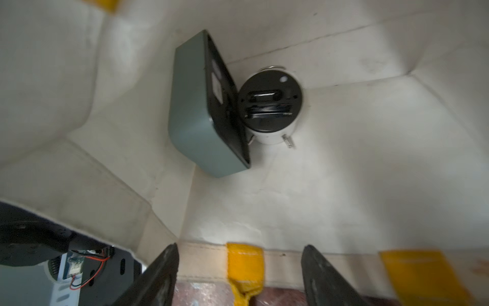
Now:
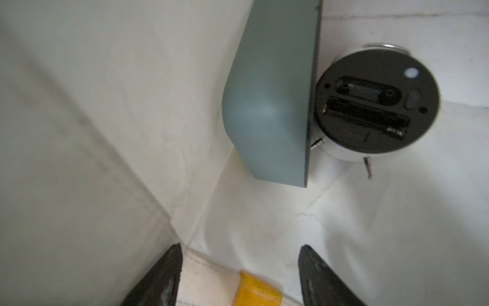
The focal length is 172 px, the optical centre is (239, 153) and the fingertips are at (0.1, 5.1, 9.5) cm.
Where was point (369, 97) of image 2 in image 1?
[267, 99]
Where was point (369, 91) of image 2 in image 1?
[266, 96]
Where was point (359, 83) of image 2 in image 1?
[260, 93]
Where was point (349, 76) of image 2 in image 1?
[252, 91]
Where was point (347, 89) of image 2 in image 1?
[255, 98]
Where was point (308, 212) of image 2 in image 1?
[263, 187]
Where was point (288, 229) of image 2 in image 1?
[253, 203]
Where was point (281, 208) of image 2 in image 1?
[244, 192]
